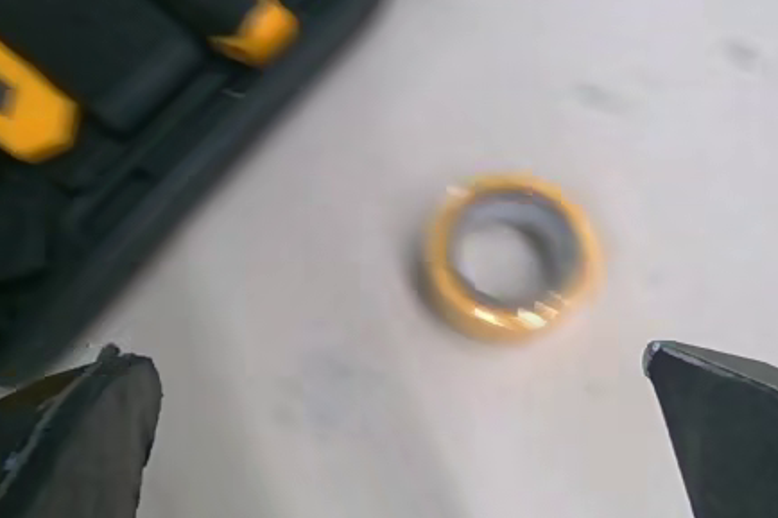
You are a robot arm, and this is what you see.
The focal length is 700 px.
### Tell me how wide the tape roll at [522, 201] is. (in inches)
I'd put it at 1.7 inches.

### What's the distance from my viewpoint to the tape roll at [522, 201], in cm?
18.5 centimeters.

